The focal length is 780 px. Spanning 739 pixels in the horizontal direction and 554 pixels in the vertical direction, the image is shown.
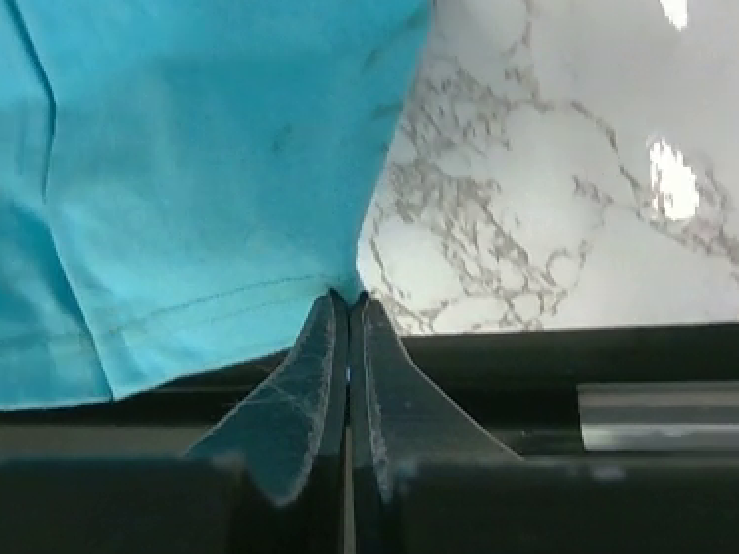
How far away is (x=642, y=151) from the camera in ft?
0.64

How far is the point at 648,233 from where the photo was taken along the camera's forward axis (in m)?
0.21

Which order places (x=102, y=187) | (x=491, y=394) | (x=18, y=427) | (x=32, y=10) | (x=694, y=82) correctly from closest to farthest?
(x=694, y=82), (x=32, y=10), (x=102, y=187), (x=491, y=394), (x=18, y=427)

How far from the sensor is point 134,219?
22.4cm

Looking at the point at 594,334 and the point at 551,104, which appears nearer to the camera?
the point at 551,104

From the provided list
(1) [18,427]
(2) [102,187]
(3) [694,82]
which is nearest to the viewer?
(3) [694,82]

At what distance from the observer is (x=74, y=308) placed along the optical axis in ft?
0.76

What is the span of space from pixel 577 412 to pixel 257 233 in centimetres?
11.6

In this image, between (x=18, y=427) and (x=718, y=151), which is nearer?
(x=718, y=151)

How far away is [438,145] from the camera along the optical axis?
0.673 feet

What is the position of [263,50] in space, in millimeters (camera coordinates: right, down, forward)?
(-27, -58, 194)

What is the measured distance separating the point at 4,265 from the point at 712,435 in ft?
0.73

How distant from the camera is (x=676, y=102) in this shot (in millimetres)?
185

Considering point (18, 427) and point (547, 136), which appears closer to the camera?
point (547, 136)

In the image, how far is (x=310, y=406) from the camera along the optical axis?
0.09 meters

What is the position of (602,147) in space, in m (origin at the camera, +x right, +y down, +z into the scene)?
(0.059, -0.033, 0.196)

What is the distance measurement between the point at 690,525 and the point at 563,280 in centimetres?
19.2

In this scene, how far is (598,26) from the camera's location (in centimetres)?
17.9

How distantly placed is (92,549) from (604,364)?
0.22 meters

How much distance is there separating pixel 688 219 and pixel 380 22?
9.4cm

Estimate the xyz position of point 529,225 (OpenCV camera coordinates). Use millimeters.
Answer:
(44, -14, 213)

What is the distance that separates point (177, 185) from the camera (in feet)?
0.71

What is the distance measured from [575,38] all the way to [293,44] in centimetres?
6.9
